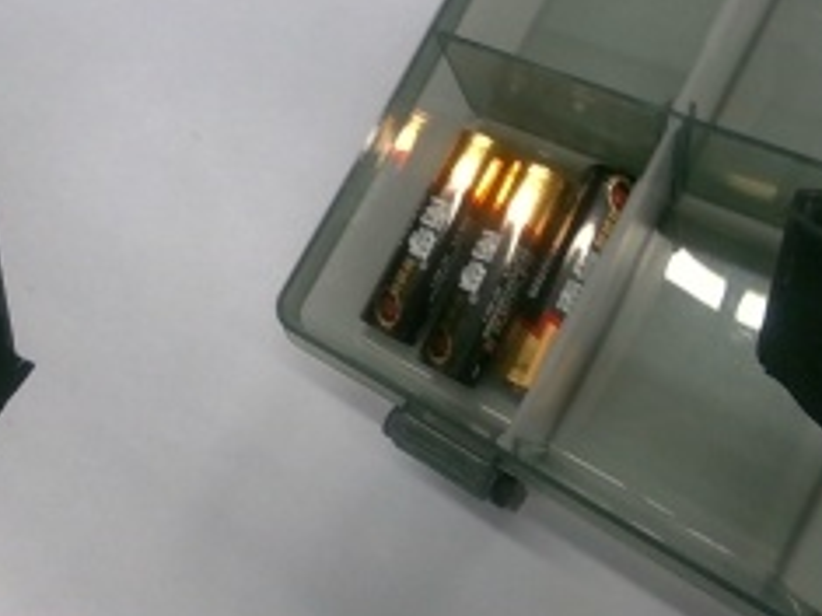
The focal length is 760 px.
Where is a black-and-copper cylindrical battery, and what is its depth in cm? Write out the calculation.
Location: (397, 306)
Edges: (385, 333), (484, 136)
Apparent span = √((484 - 385)² + (333 - 136)²) = 220 px
Real span ≈ 4.9 cm
Depth = focal length × real span / apparent span = 760 × 4.9 / 220 = 16.9 cm
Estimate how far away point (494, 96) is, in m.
0.162
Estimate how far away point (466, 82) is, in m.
0.160
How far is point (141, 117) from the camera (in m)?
0.226
